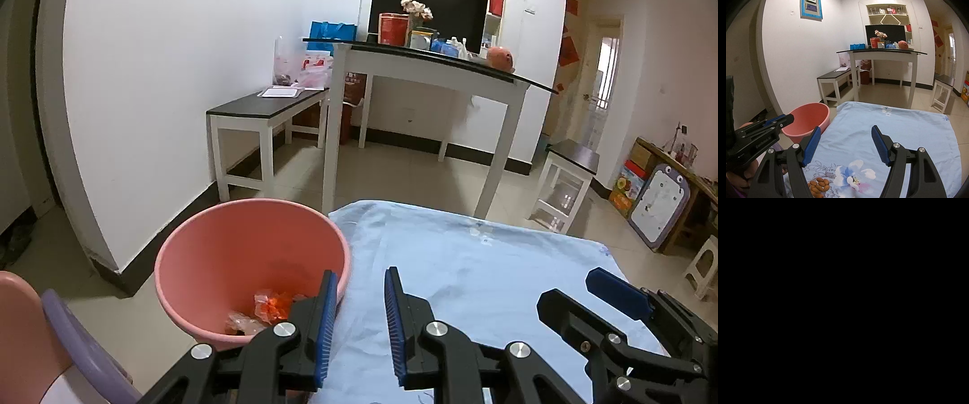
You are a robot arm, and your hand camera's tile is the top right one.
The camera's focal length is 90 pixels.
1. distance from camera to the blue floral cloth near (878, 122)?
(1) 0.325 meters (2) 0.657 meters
(1)
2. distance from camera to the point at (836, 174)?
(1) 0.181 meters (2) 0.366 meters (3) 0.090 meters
(1)
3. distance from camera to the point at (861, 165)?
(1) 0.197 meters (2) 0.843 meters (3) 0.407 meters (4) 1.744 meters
(1)
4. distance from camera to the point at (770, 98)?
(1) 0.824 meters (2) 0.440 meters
(1)
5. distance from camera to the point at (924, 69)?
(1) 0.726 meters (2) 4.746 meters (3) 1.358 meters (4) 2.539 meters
(3)
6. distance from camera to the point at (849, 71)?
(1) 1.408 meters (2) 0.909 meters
(1)
